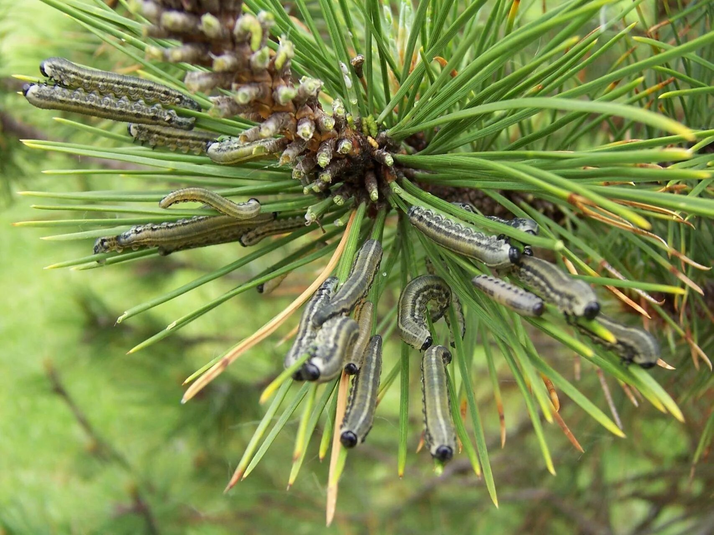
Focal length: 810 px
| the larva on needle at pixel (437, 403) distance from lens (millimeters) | 114 |
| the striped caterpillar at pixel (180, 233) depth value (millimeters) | 133 |
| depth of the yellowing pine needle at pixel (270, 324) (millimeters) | 121 |
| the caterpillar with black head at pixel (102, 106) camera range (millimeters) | 129 |
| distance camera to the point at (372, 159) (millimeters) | 139 |
